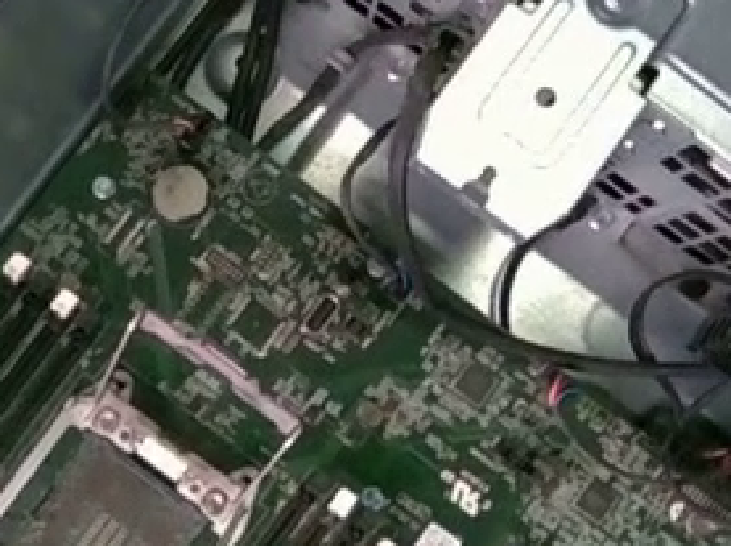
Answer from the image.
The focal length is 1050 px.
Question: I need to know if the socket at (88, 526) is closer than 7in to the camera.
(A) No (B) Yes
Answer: A

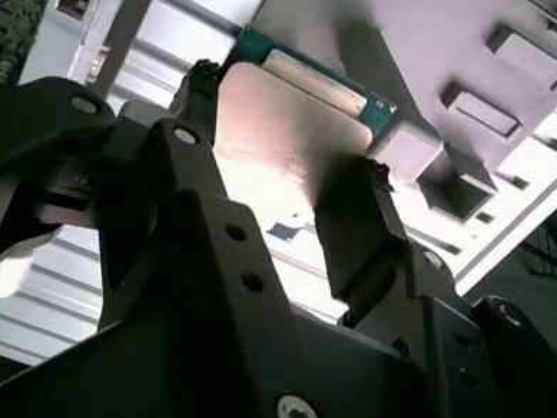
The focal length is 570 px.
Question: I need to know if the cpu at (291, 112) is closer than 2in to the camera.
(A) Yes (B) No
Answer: B

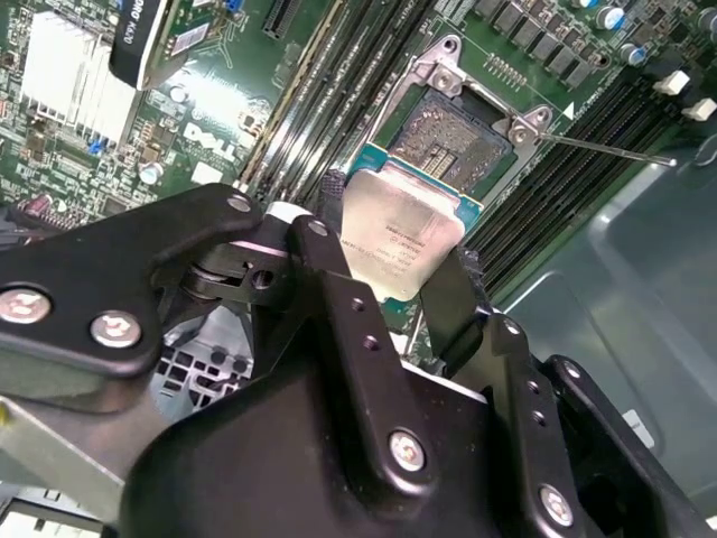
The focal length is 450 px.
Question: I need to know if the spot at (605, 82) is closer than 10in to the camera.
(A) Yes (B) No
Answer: A

